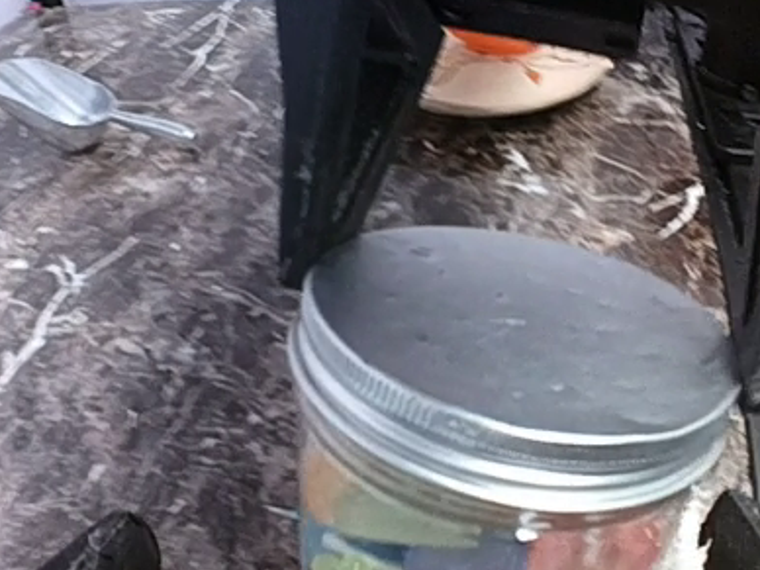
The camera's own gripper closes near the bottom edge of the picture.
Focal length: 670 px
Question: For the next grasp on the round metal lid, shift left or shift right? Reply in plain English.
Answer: My answer: right.

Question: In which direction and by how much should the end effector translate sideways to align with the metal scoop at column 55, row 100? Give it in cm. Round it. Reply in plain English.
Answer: Maybe 25 cm to the left.

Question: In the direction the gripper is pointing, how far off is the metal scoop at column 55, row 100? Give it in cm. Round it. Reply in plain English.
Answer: 33 cm along the approach axis.

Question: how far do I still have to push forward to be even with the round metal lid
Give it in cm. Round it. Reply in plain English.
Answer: 2 cm along the approach axis.

